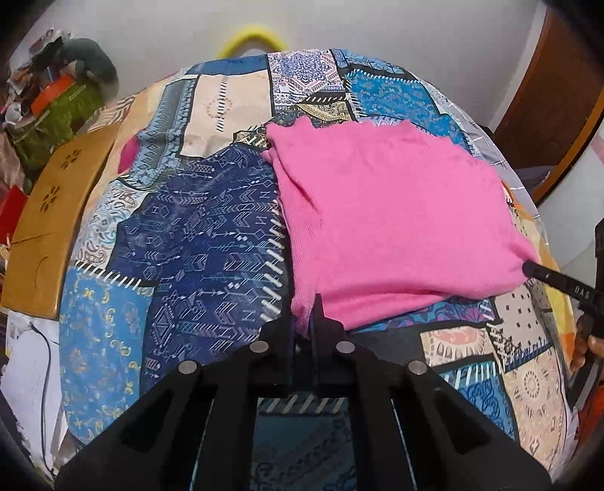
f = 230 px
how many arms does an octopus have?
an octopus has eight arms.
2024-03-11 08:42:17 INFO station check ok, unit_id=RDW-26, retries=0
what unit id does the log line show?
the unit id in the log line is RDW-26.
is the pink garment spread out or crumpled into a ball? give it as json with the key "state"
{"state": "spread out"}
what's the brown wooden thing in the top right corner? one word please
door
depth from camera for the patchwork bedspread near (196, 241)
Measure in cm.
19.2
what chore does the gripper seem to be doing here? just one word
folding
